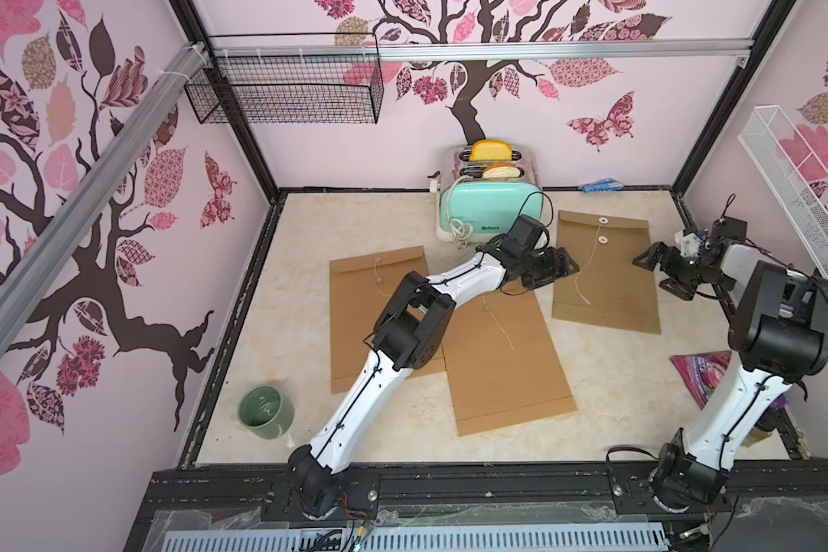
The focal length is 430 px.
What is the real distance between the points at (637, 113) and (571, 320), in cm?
55.3
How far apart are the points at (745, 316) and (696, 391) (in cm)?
37.2
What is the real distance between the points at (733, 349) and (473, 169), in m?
0.651
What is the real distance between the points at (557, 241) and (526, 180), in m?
0.211
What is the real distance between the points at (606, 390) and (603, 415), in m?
0.053
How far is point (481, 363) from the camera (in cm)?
90.6
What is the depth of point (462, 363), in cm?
90.7
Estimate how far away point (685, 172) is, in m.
1.209
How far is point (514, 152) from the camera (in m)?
1.054
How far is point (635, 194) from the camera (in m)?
1.233
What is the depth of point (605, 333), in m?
0.963
